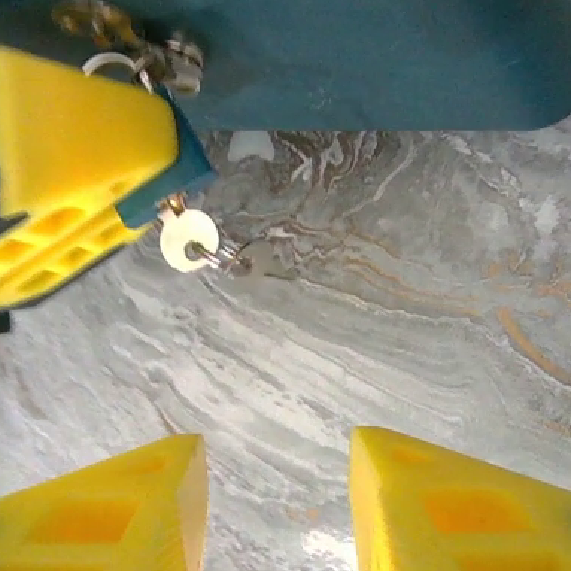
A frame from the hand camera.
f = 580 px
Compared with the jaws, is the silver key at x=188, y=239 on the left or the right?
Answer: left
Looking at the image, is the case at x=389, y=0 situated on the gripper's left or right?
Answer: right
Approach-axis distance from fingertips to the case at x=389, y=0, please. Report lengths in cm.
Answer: 3
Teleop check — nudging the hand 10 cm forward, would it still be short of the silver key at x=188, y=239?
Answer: Nope
